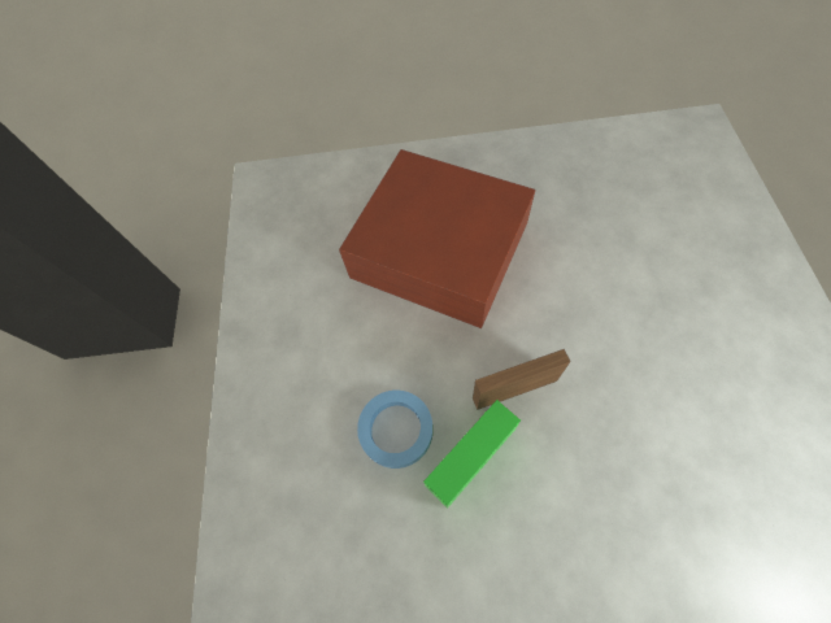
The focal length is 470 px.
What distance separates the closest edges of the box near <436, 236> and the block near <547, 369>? 10.3 cm
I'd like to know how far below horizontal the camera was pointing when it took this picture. 64 degrees
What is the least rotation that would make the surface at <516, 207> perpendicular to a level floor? 90 degrees
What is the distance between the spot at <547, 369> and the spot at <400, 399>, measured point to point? 22.1 cm
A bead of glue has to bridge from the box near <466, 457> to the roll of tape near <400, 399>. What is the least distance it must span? 3.1 cm
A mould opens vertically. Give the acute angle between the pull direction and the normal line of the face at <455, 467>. 0 degrees
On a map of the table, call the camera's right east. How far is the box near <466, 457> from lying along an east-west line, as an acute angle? 46 degrees
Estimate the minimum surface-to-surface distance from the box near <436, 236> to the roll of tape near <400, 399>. 15.2 cm
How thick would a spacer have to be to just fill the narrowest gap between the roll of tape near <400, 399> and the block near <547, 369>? 7.1 cm
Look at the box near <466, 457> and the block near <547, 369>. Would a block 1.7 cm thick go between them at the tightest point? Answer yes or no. No
